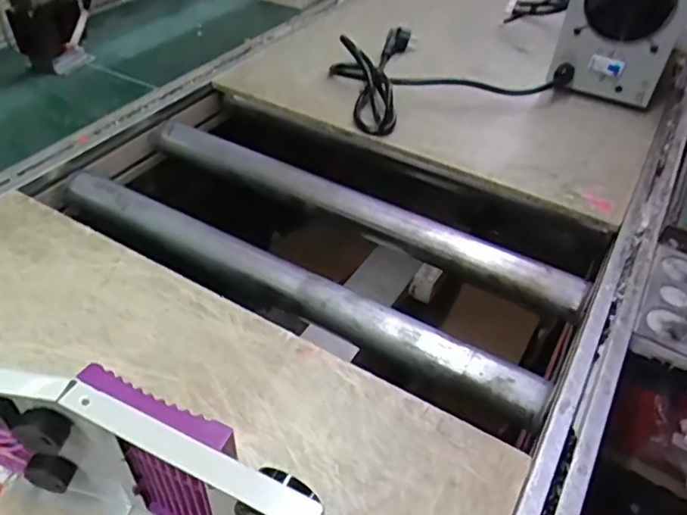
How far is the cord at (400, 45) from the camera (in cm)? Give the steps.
Edges: (359, 92), (573, 68)
Actual span ≈ 33.5 cm
Span in the image = √((573 − 359)² + (92 − 68)²) = 215 px
Focal length ≈ 570 px
Distance = focal length × actual span / span in the image = 570 × 33.5 / 215 = 88.8 cm
